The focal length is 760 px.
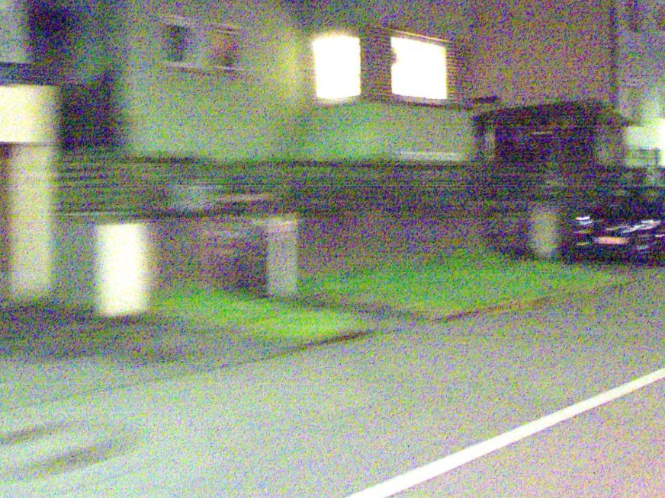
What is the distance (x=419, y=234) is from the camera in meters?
12.8

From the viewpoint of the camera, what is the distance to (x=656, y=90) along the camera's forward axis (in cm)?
2574

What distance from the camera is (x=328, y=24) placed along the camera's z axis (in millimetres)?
15728

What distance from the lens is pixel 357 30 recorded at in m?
15.3

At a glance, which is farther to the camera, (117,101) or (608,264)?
(608,264)

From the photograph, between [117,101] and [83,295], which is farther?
[117,101]

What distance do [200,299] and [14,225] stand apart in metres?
2.91

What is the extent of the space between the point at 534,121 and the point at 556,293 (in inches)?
462

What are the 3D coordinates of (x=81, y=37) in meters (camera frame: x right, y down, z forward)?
(-4.66, -3.79, 13.36)

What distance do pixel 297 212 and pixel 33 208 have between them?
361cm

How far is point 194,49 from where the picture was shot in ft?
45.7

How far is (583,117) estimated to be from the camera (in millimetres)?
20877

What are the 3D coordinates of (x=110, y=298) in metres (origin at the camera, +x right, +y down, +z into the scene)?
(-2.60, 0.59, 8.72)

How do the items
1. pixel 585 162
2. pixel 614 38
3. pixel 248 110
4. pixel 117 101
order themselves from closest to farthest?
pixel 117 101
pixel 248 110
pixel 585 162
pixel 614 38

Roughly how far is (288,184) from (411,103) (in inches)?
252

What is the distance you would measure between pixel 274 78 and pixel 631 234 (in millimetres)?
7300

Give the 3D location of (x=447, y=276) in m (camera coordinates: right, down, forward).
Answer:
(1.49, 0.35, 10.78)

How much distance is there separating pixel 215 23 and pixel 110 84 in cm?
257

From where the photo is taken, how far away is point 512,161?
21.1 metres

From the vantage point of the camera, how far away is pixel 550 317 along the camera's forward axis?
9035 mm

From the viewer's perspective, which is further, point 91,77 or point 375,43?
point 375,43

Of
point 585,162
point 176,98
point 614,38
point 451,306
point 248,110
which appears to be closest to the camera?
point 451,306

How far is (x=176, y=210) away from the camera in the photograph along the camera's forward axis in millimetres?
8997
